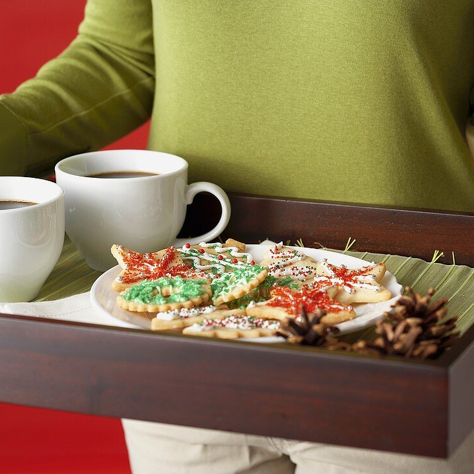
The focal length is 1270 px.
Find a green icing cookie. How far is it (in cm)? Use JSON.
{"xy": [157, 285], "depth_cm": 95.7}
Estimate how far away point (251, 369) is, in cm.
80.6
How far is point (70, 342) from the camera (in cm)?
83.9
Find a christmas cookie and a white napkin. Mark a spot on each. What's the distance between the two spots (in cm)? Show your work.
Christmas cookie: at (301, 304), depth ~ 92.2 cm
White napkin: at (63, 309), depth ~ 95.6 cm
Offset across the image ~ 17.8 cm
Depth offset = 95.6 - 92.2 = 3.4 cm
Total distance = sqrt(offset across the image**2 + depth offset**2) = sqrt(17.8**2 + 3.4**2) = 18.1 cm
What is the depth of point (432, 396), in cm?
77.4
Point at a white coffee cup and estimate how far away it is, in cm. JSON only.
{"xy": [129, 202], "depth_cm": 103.3}
